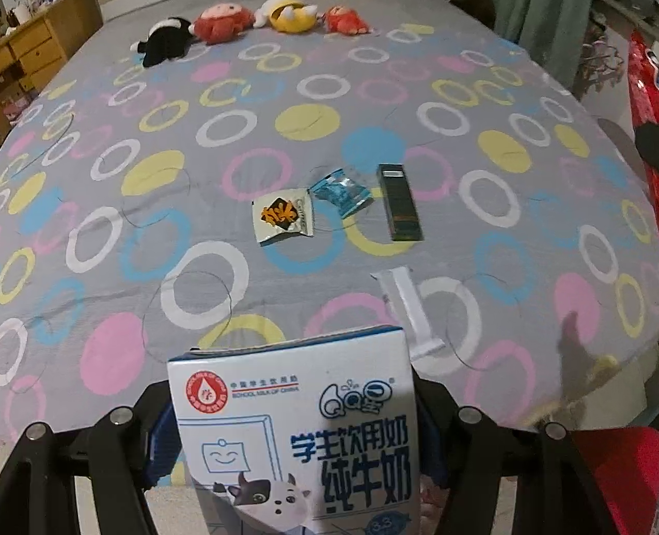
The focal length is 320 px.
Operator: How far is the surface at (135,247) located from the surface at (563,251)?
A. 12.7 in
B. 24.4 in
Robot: B
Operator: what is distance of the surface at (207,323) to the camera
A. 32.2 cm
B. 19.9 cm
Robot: A
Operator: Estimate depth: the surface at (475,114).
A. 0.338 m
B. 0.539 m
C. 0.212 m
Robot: B
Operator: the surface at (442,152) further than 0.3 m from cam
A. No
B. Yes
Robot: B
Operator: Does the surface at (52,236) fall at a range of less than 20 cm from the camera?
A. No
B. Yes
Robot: A
